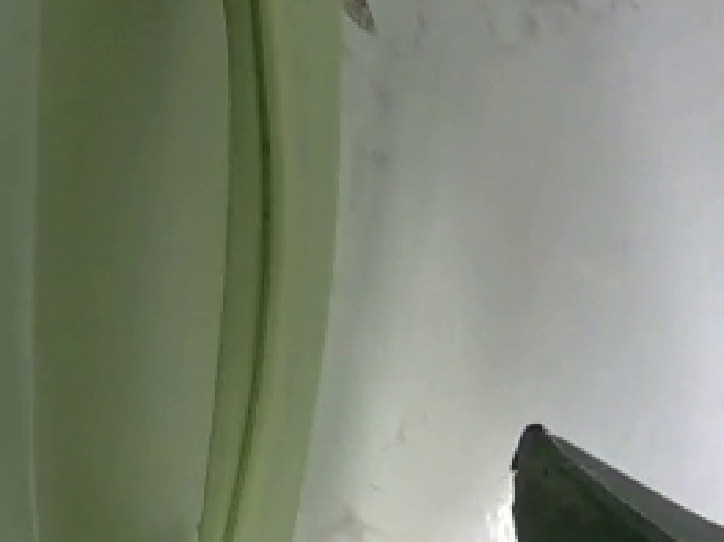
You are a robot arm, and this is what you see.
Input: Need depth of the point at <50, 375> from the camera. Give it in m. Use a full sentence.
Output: The z-distance from the camera to the point at <50, 375> is 0.138 m.
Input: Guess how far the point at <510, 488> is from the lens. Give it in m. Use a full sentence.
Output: By my estimate, the point at <510, 488> is 0.234 m from the camera.
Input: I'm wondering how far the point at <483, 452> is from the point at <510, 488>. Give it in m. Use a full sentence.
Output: As the crow flies, the point at <510, 488> to the point at <483, 452> is 0.009 m.
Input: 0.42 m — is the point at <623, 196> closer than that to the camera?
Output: yes
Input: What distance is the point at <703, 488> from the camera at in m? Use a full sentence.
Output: The estimated depth of the point at <703, 488> from the camera is 0.216 m.
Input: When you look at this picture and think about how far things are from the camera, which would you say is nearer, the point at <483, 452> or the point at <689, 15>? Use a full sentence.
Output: Of the point at <483, 452> and the point at <689, 15>, the shallower in depth is the point at <689, 15>.
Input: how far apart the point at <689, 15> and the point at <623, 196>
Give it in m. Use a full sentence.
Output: Going straight from the point at <689, 15> to the point at <623, 196> covers 0.034 m.
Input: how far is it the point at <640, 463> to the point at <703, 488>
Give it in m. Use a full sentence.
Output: The real-world distance between the point at <640, 463> and the point at <703, 488> is approximately 0.012 m.
